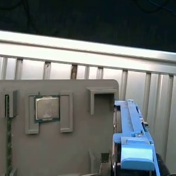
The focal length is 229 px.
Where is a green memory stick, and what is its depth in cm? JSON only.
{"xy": [8, 132], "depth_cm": 31.9}
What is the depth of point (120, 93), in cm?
36.5
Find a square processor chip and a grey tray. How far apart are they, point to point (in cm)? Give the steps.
Square processor chip: pixel (45, 109), depth ≈ 32.4 cm
Grey tray: pixel (81, 163), depth ≈ 34.1 cm
Offset in the image plane ≈ 9.7 cm
Depth offset = 34.1 - 32.4 = 1.7 cm
Distance = √(offset in the image plane² + depth offset²) = √(9.7² + 1.7²) = 9.8 cm
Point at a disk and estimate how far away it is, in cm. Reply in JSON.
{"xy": [130, 126], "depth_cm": 15.9}
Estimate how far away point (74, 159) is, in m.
0.339
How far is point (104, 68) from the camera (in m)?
0.361
